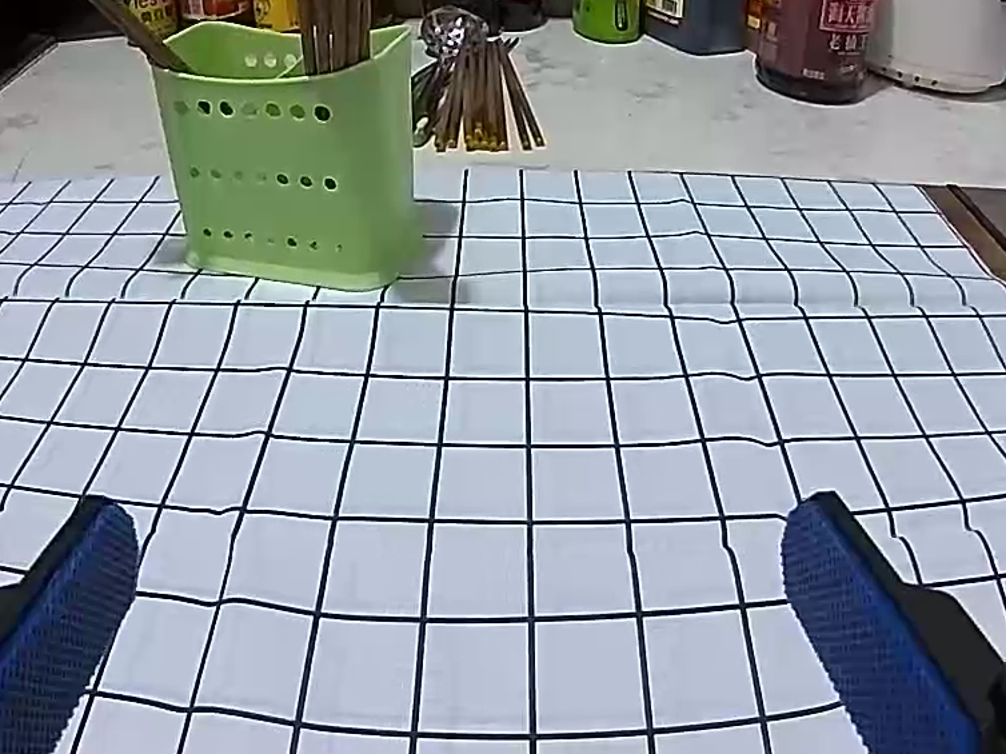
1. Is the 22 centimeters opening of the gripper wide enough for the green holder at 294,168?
yes
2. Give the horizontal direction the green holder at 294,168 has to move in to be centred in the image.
right
